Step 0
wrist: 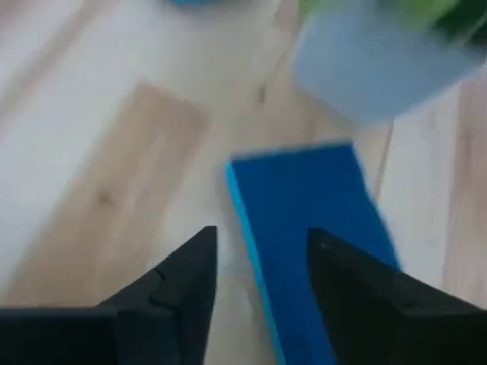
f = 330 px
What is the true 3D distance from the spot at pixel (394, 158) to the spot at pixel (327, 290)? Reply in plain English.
Straight-line distance, the spot at pixel (394, 158) to the spot at pixel (327, 290): 12.6 centimetres.
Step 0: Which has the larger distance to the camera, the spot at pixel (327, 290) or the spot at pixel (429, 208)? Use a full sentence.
Comparing how far the spot at pixel (327, 290) and the spot at pixel (429, 208) are from the camera, the farther is the spot at pixel (429, 208).
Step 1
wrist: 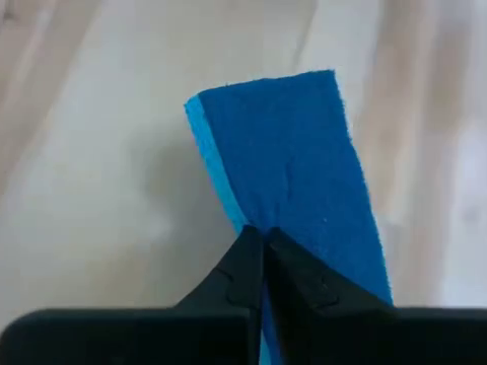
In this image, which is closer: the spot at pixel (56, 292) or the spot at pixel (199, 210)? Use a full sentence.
Between the spot at pixel (56, 292) and the spot at pixel (199, 210), the lens is nearest to the spot at pixel (56, 292).
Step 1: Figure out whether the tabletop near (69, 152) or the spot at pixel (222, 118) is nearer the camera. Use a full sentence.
From the camera's viewpoint, the closer of the spot at pixel (222, 118) and the tabletop near (69, 152) is the spot at pixel (222, 118).
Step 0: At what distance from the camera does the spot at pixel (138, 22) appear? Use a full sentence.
Relative to the camera, the spot at pixel (138, 22) sits at a depth of 17.7 centimetres.
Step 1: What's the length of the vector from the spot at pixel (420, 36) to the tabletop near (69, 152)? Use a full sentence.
distance from the spot at pixel (420, 36) to the tabletop near (69, 152) is roughly 21.6 centimetres
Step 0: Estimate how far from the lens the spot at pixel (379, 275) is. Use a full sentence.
The estimated depth of the spot at pixel (379, 275) from the camera is 7.3 centimetres.
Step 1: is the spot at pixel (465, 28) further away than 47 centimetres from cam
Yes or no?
no
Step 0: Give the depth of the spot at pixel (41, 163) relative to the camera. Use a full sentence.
The spot at pixel (41, 163) sits 13.7 centimetres from the camera.
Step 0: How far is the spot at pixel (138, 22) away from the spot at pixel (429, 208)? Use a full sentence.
A straight line from the spot at pixel (138, 22) to the spot at pixel (429, 208) would be 18.9 centimetres long.
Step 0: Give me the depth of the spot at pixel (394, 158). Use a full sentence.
Along the camera's viewing axis, the spot at pixel (394, 158) is 19.0 centimetres out.
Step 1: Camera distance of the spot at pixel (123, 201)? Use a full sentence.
Relative to the camera, the spot at pixel (123, 201) sits at a depth of 14.8 centimetres.
